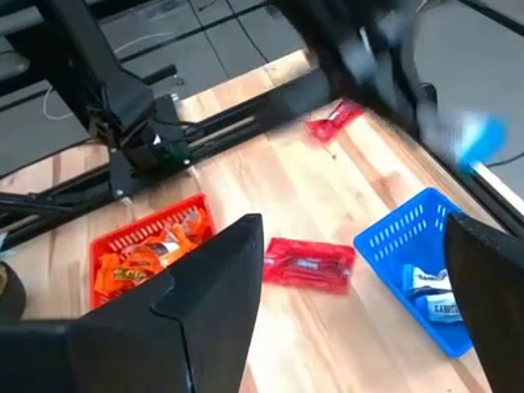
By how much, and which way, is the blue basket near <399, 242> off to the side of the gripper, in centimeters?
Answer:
Right 8.1cm.
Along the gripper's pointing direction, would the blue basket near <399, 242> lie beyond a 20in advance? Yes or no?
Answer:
No.
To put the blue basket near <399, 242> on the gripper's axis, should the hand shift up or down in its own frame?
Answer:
Down.
